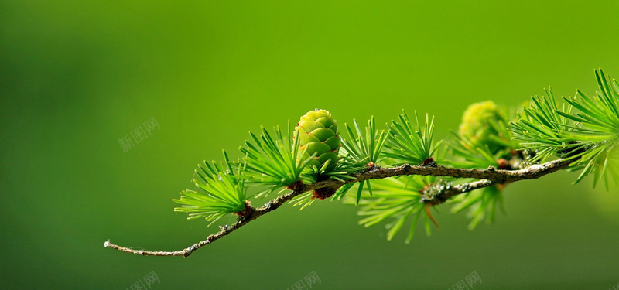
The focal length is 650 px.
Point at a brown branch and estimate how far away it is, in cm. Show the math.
Pixel: (398, 171)
Edges: (104, 244), (568, 163)
Size in the image = sqrt((568 - 104)**2 + (244 - 163)**2) = 471 px
Physical size ~ 18.3 cm
Depth = focal length * physical size / size in the image = 650 * 18.3 / 471 = 25.3 cm
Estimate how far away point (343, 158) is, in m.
0.252
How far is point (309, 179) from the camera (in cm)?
24.4
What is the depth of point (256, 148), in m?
0.241
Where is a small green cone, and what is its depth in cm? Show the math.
Pixel: (319, 138)
Edges: (312, 110), (327, 171)
Size in the image = sqrt((327 - 312)**2 + (171 - 110)**2) = 63 px
Physical size ~ 2.4 cm
Depth = focal length * physical size / size in the image = 650 * 2.4 / 63 = 24.8 cm
